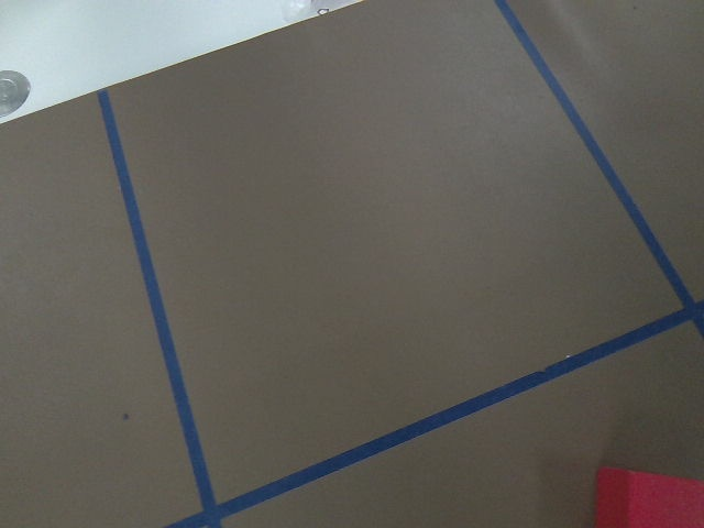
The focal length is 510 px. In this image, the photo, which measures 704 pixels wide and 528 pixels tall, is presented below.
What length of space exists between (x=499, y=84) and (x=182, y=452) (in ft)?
1.390

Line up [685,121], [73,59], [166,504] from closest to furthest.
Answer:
1. [166,504]
2. [685,121]
3. [73,59]

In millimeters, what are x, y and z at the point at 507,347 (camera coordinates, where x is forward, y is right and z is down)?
(406, 124, 64)

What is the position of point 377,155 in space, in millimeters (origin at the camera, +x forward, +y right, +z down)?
(462, 23, -100)

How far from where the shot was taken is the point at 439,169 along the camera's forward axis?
1.496 feet

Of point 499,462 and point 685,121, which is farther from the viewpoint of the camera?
point 685,121

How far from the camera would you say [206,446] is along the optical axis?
1.281 ft

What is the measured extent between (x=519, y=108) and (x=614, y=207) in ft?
0.405

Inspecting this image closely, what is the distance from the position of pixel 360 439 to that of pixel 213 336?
14.3 cm

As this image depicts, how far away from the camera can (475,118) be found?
0.471 meters

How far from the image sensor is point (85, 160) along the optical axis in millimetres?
471

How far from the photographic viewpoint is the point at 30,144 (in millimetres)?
478

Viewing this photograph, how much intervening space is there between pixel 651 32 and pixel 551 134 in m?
0.158

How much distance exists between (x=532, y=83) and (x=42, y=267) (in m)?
0.472

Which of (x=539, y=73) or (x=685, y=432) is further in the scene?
(x=539, y=73)

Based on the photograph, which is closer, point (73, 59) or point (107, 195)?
point (107, 195)

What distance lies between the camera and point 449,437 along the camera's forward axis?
1.270 ft

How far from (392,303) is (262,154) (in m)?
0.181

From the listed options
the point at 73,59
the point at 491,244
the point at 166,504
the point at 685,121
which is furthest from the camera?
the point at 73,59

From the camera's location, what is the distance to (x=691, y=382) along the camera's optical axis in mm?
394

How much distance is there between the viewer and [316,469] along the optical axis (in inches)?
15.07

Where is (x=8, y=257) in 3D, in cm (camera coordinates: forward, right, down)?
(44.3, -29.9, -0.7)

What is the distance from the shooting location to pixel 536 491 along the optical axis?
374mm
